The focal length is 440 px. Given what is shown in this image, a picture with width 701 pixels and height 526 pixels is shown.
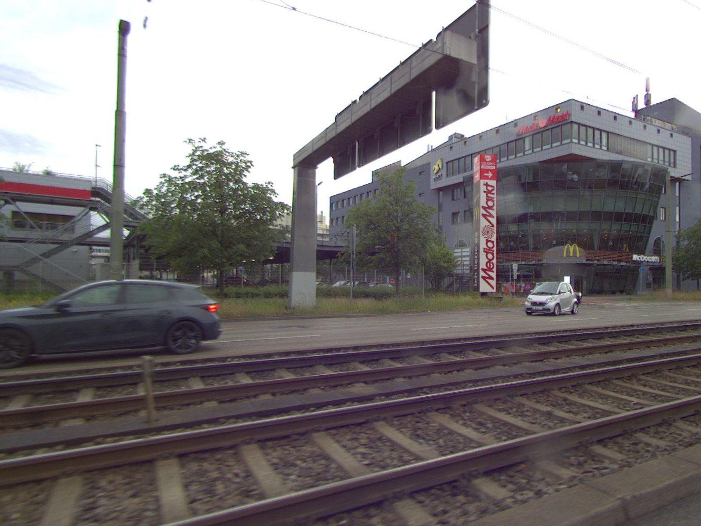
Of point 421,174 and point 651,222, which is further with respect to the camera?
point 421,174

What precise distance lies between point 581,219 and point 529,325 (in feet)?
149

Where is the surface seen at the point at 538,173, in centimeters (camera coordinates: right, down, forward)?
(2264, -1038, 5155)

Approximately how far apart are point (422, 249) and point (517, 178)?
31280mm

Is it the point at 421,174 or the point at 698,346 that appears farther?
the point at 421,174

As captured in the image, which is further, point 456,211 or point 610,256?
point 456,211

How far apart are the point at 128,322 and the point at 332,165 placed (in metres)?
12.8

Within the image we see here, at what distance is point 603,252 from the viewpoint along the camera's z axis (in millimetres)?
48039

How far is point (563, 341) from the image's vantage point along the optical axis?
9.72 metres

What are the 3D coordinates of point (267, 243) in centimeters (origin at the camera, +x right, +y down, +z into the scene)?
(-382, -86, 2077)

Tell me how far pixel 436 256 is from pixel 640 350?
27.2 metres

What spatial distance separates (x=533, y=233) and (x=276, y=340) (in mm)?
56567

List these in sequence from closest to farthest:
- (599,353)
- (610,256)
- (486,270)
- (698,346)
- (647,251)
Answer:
(599,353) → (698,346) → (486,270) → (610,256) → (647,251)

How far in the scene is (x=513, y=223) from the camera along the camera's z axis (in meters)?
54.9

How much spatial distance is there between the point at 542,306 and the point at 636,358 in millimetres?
12844

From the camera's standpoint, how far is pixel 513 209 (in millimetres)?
54065

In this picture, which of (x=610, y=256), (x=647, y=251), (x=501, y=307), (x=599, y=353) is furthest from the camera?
(x=647, y=251)

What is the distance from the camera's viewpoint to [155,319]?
8682 millimetres

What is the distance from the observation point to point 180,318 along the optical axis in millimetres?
8837

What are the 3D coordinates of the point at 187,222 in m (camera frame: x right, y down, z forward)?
(-7.47, -1.77, 20.97)

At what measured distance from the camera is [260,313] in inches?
711

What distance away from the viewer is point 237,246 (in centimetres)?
1937

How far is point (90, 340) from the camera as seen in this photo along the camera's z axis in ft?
26.5
